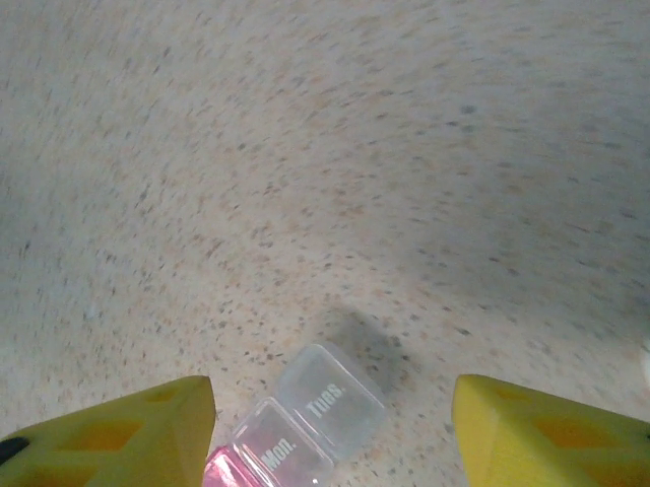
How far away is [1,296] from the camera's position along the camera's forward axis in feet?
0.777

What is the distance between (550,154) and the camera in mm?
162

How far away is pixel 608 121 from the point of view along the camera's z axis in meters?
0.157

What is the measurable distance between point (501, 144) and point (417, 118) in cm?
3.8

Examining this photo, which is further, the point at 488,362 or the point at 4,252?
the point at 4,252

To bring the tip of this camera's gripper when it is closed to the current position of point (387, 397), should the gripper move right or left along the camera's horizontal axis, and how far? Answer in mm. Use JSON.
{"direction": "right", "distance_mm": 24}

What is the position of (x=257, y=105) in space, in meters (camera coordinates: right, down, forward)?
(-0.035, -0.073, 0.204)

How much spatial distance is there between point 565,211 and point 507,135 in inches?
1.55

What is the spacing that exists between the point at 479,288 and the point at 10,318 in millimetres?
260

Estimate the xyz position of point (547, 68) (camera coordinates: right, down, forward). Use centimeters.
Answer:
(9.4, -7.6, 16.6)

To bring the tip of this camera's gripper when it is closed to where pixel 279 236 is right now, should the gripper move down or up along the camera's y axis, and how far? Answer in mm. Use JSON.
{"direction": "up", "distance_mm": 40}

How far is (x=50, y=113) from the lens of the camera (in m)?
0.246

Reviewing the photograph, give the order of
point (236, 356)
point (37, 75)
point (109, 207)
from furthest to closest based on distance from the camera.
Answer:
point (37, 75)
point (109, 207)
point (236, 356)

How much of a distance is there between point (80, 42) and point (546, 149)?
27.3 centimetres

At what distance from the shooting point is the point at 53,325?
22.3 centimetres

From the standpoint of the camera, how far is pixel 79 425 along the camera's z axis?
69mm

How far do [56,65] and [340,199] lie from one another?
0.211 m

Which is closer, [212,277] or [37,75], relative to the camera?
[212,277]

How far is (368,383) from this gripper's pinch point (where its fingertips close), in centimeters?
7.2

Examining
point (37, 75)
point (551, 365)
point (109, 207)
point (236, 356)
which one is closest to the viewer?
point (551, 365)

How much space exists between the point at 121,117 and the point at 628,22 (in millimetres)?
251

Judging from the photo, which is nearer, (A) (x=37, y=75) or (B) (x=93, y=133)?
(B) (x=93, y=133)

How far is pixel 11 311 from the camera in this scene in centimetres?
23.3

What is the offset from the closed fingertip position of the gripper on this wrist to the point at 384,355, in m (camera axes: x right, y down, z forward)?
(0.023, 0.012, 0.077)

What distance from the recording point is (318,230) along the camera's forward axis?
186mm

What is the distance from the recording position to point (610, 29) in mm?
162

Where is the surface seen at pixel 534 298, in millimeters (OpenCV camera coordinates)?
(83, 20, 157)
